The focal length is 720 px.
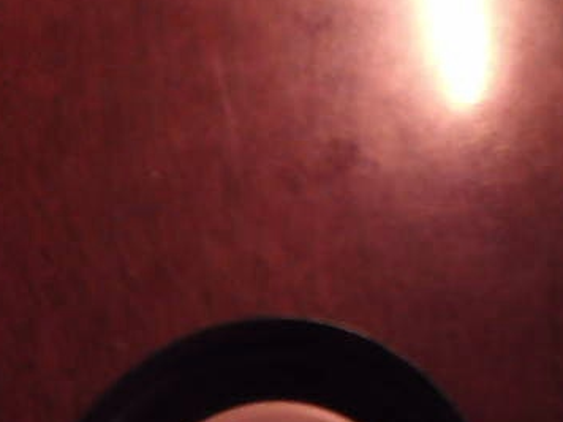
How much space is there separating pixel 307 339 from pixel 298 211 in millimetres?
59

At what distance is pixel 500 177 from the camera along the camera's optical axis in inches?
6.31

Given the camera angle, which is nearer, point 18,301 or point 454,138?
point 18,301

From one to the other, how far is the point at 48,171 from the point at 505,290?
0.098m

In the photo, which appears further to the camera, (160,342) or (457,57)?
(457,57)

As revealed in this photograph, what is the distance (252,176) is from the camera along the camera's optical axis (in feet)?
0.510

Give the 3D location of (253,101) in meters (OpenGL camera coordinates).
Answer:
(-0.006, 0.025, -0.163)

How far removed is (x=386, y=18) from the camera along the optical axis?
174mm

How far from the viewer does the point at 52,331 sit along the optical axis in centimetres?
14.0

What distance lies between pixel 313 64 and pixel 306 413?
3.80 inches

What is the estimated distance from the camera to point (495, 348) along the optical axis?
0.145 metres

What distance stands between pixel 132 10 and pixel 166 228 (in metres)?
0.054

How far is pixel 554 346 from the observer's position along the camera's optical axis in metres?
0.146

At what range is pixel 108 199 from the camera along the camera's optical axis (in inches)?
5.95

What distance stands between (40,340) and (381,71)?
0.308ft

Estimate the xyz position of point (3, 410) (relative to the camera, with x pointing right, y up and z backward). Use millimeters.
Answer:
(-50, -36, -134)

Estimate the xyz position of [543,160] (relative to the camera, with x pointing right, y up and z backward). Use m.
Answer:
(0.061, 0.012, -0.163)

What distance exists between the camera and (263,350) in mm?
97

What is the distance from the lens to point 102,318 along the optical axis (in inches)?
5.59

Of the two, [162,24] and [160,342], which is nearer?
[160,342]

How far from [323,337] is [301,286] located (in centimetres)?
5.1
